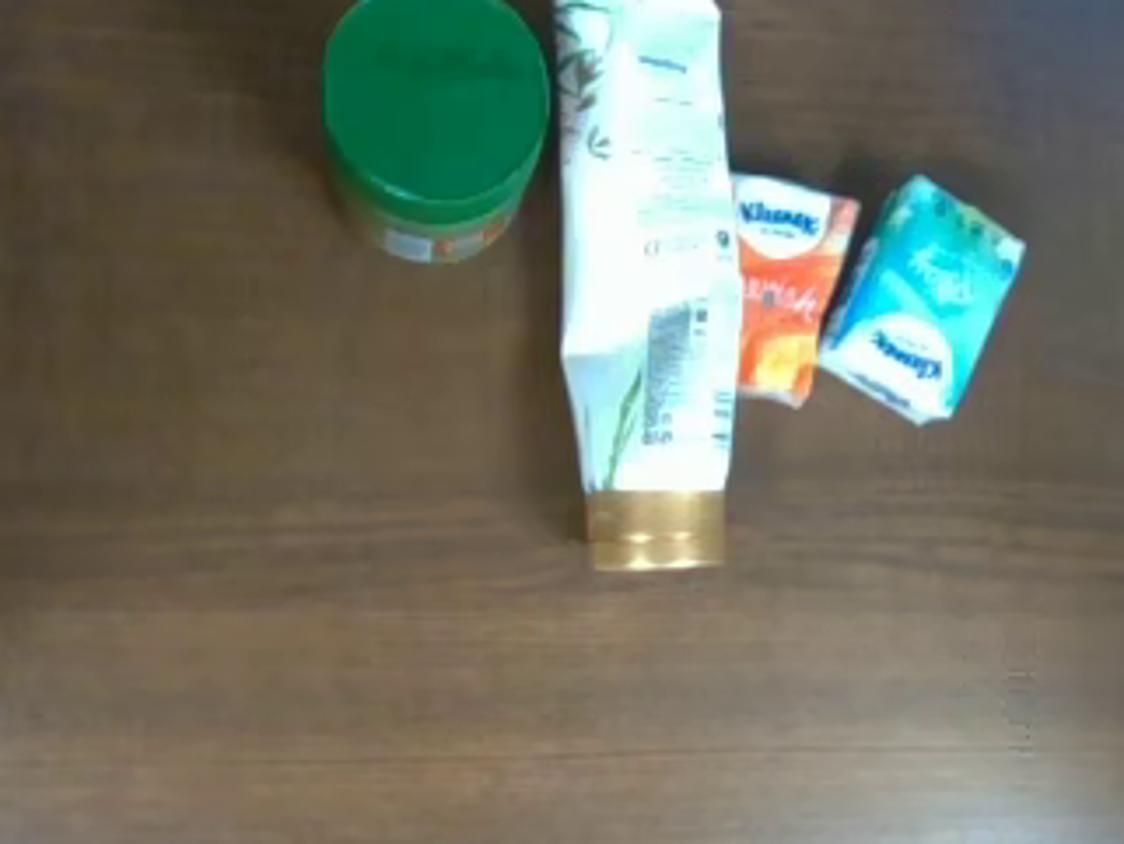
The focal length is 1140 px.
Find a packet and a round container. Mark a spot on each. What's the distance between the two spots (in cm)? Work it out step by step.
Packet: at (793, 222), depth ≈ 40.6 cm
Round container: at (435, 68), depth ≈ 32.7 cm
Difference across the image ≈ 11.8 cm
Depth difference = 40.6 - 32.7 = 7.9 cm
Distance = √(difference across the image² + depth difference²) = √(11.8² + 7.9²) = 14.2 cm
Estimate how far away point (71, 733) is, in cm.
39.7
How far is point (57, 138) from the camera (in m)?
0.39
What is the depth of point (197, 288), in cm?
40.0
